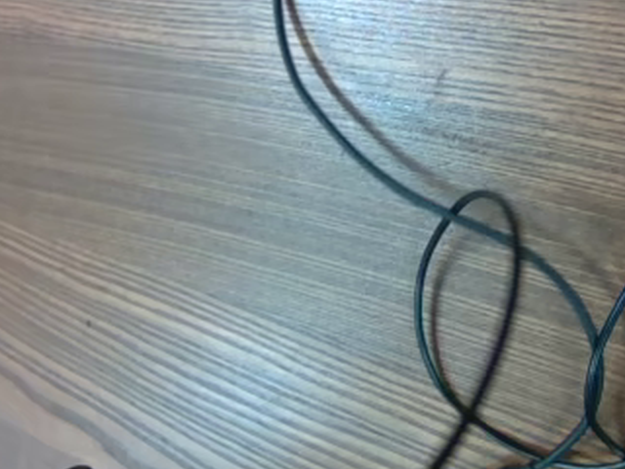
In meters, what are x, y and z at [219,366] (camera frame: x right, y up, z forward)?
(-0.049, -0.073, 0.357)

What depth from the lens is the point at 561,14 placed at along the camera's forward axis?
0.229m

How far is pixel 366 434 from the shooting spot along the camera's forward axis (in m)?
0.308

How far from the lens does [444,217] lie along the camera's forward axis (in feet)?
0.874

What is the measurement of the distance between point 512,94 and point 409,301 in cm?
10.0

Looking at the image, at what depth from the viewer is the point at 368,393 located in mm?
303

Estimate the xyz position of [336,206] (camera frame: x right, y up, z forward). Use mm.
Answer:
(13, 13, 297)

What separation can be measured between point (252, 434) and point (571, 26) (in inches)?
10.17

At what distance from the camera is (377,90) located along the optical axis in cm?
27.7

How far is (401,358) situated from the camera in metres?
0.290

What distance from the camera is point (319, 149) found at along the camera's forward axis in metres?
0.298

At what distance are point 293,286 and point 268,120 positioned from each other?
0.265ft

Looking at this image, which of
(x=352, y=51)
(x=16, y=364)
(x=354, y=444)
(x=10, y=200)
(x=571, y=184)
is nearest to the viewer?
(x=571, y=184)

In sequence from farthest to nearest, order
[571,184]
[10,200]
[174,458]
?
[10,200]
[174,458]
[571,184]

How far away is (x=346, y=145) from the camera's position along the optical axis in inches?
11.36

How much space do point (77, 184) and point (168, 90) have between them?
0.306ft

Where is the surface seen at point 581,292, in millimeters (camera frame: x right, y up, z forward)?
(107, -23, 238)

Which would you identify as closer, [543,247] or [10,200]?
[543,247]

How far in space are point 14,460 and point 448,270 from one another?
1.247ft

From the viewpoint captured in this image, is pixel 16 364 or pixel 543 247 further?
pixel 16 364

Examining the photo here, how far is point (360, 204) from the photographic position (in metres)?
0.290

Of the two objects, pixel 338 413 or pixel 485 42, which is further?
pixel 338 413

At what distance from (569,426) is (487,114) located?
134mm
